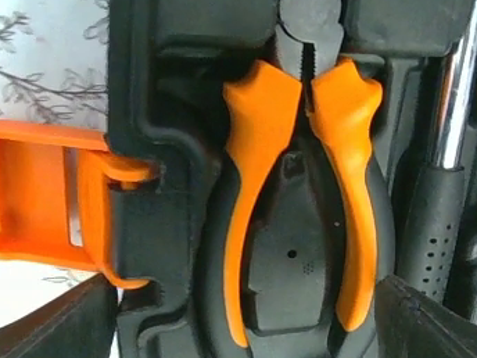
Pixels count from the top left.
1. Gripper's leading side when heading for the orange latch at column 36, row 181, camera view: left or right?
left
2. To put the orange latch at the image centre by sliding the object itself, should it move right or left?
right
